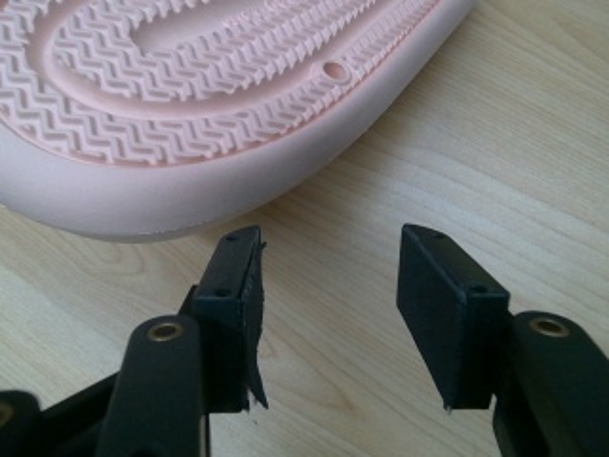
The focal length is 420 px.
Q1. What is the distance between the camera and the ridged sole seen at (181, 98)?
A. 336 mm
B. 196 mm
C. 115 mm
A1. C

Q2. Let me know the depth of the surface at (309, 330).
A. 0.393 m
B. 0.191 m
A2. B

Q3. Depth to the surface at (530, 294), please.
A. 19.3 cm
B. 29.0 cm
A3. A

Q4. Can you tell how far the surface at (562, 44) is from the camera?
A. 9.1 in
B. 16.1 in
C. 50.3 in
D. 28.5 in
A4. A

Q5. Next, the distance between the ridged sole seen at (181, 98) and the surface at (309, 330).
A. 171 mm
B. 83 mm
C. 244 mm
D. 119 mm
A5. D

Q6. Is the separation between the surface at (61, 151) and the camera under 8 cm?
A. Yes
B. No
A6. B

